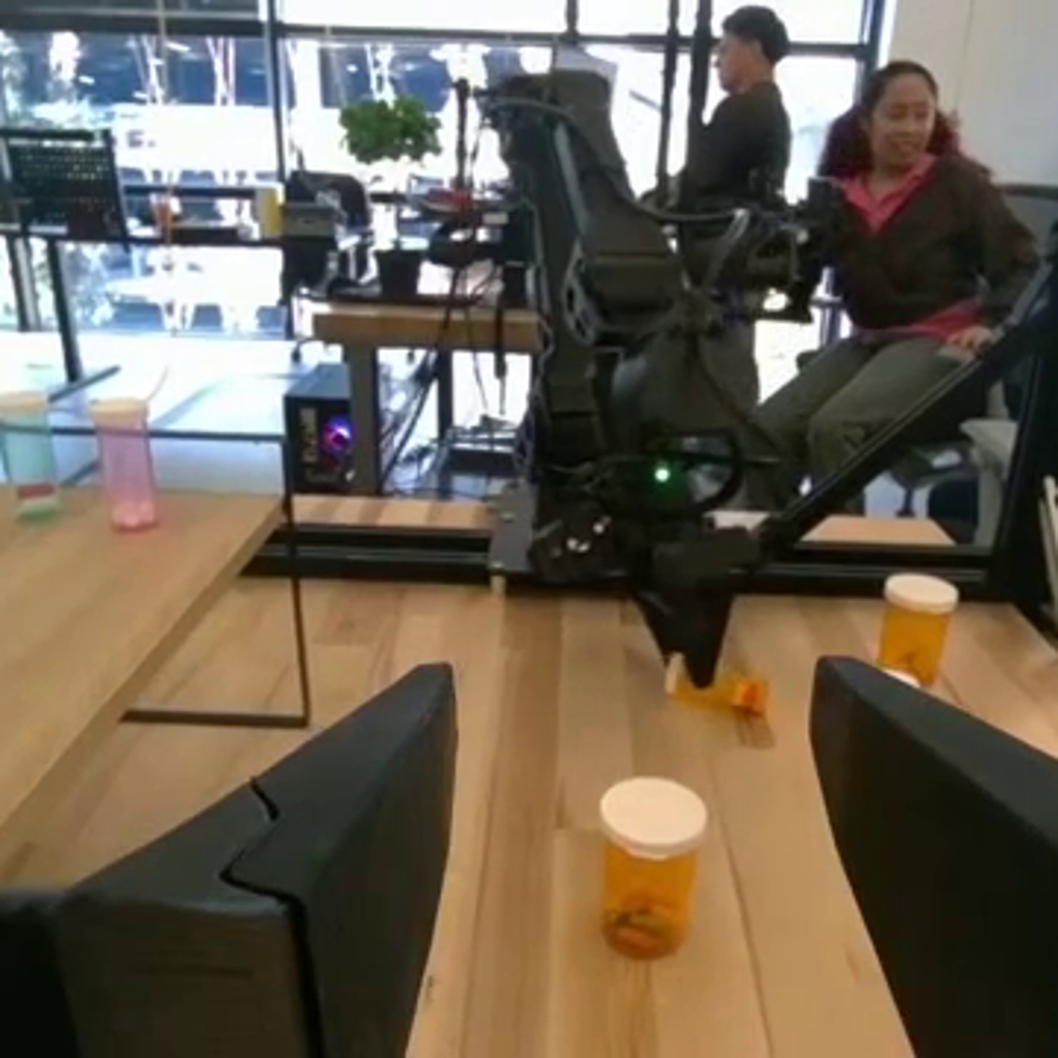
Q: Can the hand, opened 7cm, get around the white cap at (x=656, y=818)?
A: Yes
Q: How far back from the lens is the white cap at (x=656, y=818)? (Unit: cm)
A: Approximately 40.6cm
